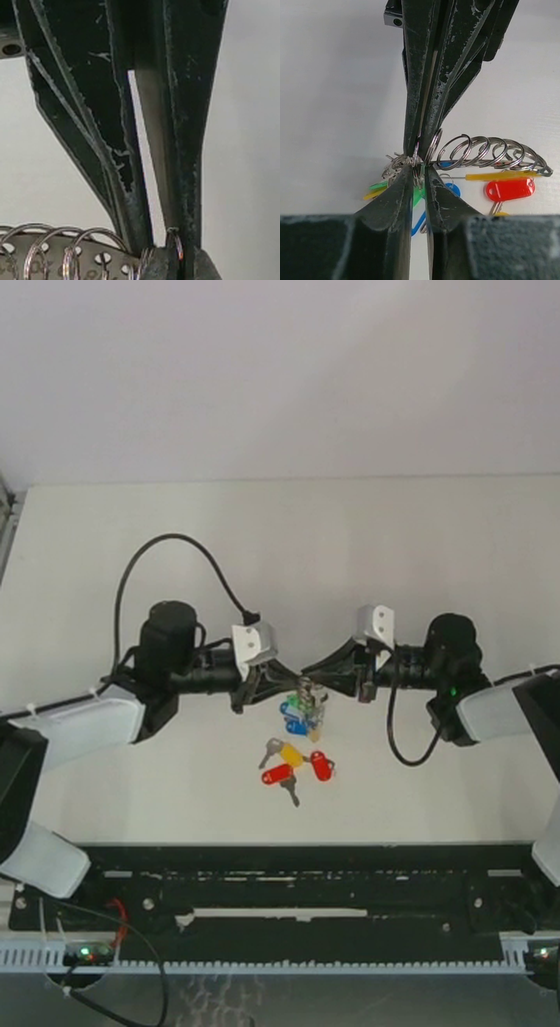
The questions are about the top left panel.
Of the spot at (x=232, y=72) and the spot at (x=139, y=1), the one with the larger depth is the spot at (x=232, y=72).
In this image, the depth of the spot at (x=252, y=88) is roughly 40.3 cm.
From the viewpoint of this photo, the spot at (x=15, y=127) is 36.8 cm away.
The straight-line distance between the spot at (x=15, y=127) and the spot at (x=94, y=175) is 20.9 cm.
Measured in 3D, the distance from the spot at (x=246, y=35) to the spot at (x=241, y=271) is 21.0 cm.
